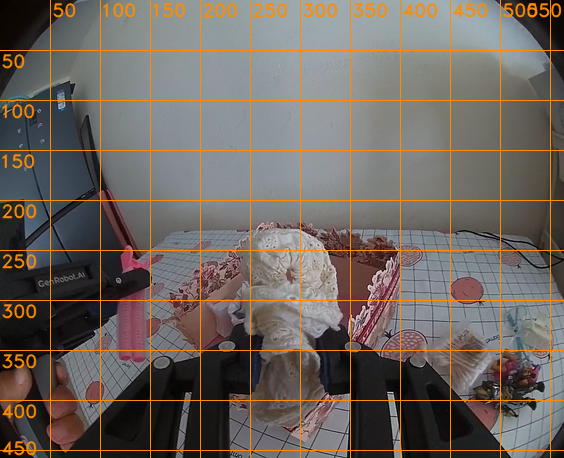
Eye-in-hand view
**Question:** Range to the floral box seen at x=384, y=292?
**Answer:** 21.9 centimeters

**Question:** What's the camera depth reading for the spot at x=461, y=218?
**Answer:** 41.1 centimeters

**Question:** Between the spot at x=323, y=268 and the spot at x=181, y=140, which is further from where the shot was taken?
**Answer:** the spot at x=181, y=140

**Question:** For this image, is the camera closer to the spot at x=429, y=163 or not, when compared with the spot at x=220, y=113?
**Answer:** yes

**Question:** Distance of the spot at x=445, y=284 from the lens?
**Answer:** 29.7 centimeters

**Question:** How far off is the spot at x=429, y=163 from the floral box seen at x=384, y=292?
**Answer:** 37.2 centimeters

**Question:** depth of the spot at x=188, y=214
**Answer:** 87.5 centimeters

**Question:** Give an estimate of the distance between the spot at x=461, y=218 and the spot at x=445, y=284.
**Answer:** 24.4 centimeters

